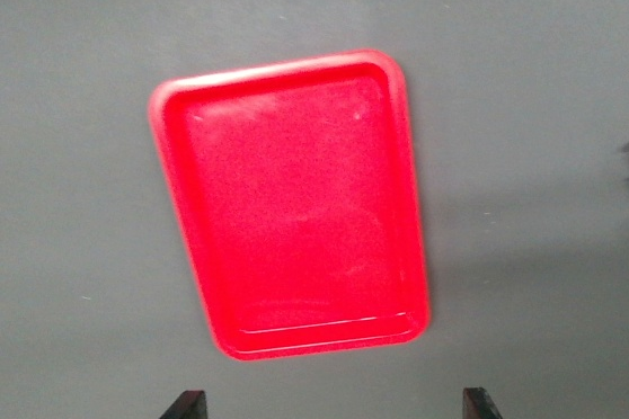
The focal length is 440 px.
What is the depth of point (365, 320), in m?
0.556
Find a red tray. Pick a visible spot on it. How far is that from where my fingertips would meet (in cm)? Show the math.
Where the fingertips would meet: at (336, 417), depth ≈ 16.4 cm
Red tray: at (286, 158), depth ≈ 49.0 cm
Ahead = object depth - fingertip depth = 49.0 - 16.4 = 32.6 cm
Right of the fingertips ≈ -7.6 cm
Down from the fingertips ≈ -16.8 cm
Straight-line distance = √(ahead² + right² + down²) = √(32.6² + (-7.6)² + (-16.8)²) = 37.5 cm
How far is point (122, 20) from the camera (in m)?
0.448
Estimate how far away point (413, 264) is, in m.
0.516
